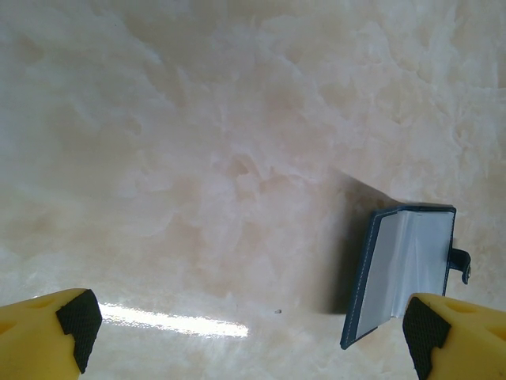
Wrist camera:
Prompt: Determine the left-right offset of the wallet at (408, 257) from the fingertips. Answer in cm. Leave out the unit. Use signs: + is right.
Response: 13.8

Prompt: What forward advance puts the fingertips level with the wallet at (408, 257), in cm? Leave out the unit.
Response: 14.9

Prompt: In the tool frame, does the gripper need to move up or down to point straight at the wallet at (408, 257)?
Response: down

